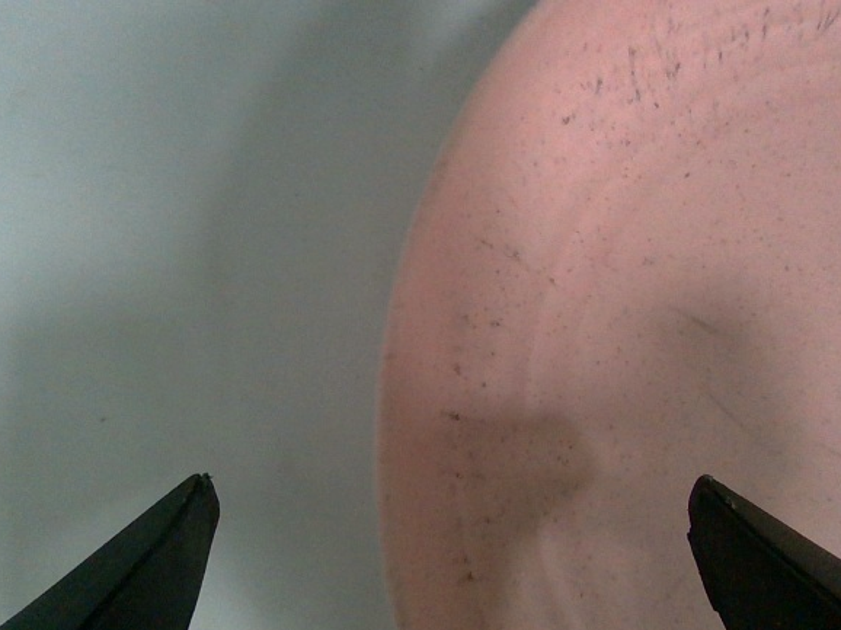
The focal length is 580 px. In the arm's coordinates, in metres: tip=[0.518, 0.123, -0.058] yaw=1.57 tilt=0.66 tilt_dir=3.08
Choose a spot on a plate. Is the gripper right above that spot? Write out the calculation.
Plate: at (622, 365)
Going straight down, the gripper lands at: (427, 474)
Offset right in the image ≈ 0.042 m
Offset up in the image ≈ 0.023 m
Image right, in the arm's axes = (cos(yaw), sin(yaw)) = (cos(1.57), sin(1.57)) = (0.001, 1.000)
Image up, in the arm's axes = (-sin(yaw), cos(yaw)) = (-1.000, 0.001)
Move = offset right * image right + offset up * image up = 0.042 * (0.001, 1.000) + 0.023 * (-1.000, 0.001) = (-0.023, 0.042) m
New position = tip + move = (0.518, 0.123) + (-0.023, 0.042) = (0.495, 0.165) m
Length of the move = sqrt((-0.023)^2 + 0.042^2) = 0.048 m
Lined up (within 0.02 m)? 0.048 >= 0.02, so no
